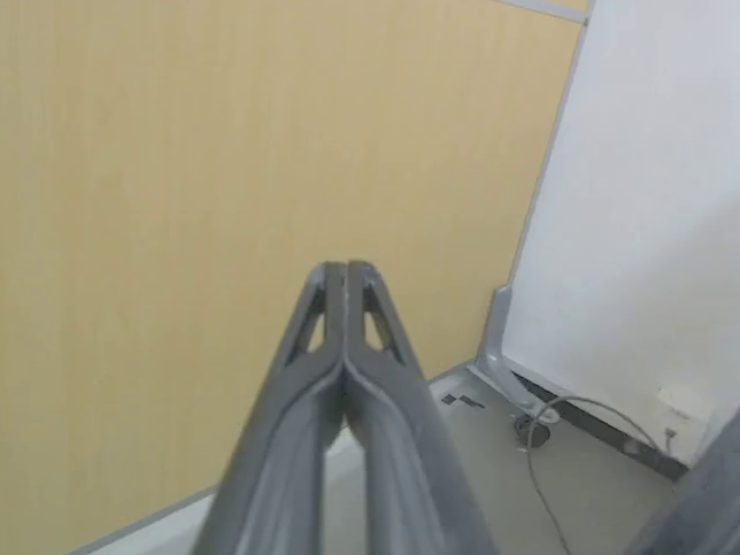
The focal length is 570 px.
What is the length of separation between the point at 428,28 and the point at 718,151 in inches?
21.07

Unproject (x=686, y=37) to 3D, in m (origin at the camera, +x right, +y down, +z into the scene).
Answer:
(0.510, -0.386, 0.888)

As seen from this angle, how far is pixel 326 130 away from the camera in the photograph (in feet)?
2.174

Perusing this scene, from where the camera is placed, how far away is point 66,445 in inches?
23.41

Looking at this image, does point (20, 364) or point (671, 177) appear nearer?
point (20, 364)

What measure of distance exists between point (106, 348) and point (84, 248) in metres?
0.118

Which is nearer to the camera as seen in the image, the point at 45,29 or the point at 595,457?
the point at 45,29

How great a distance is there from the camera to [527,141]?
99.2 cm

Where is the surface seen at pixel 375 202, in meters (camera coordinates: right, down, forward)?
(0.005, -0.101, 0.775)

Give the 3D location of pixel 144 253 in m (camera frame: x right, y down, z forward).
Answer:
(-0.230, -0.023, 0.565)

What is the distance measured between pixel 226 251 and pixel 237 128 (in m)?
0.140

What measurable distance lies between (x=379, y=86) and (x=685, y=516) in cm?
65.2

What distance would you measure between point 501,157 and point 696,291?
0.405 m

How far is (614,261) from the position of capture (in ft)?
3.459

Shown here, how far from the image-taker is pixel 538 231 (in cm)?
114.3

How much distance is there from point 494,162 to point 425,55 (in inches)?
10.88

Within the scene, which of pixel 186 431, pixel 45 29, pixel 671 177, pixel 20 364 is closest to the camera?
pixel 45 29

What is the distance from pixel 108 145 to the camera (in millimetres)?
495

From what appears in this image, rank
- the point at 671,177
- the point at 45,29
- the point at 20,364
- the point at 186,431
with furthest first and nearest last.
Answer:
1. the point at 671,177
2. the point at 186,431
3. the point at 20,364
4. the point at 45,29

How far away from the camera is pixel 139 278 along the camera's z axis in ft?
1.878

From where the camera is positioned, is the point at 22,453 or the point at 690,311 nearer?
the point at 22,453

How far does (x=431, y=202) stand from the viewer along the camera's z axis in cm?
86.7

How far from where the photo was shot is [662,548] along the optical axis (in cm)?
10.2
